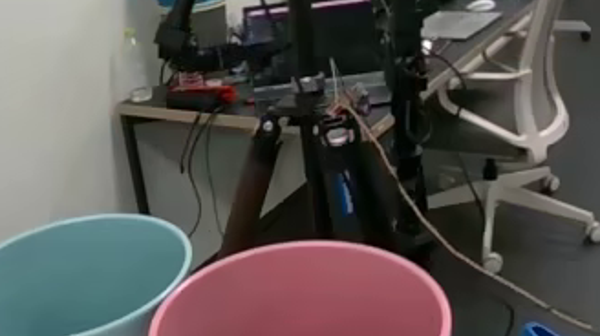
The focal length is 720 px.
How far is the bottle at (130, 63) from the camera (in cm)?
208.2
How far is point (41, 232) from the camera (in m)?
0.540
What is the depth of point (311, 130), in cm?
93.8
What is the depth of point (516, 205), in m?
2.665
